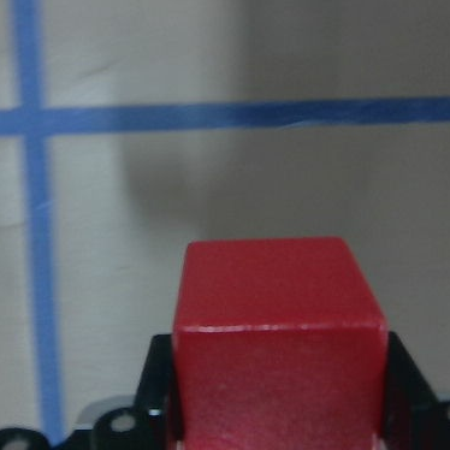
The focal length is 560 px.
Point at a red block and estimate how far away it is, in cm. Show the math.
Pixel: (280, 326)
Edges: (173, 344), (385, 344)
Span in pixels = 385 − 173 = 212 px
Real span ≈ 4.8 cm
Distance from the camera = focal length × real span ÷ span in pixels = 560 × 4.8 ÷ 212 = 12.7 cm
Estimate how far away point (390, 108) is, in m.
0.223
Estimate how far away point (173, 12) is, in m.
0.209
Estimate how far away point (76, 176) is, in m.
0.219
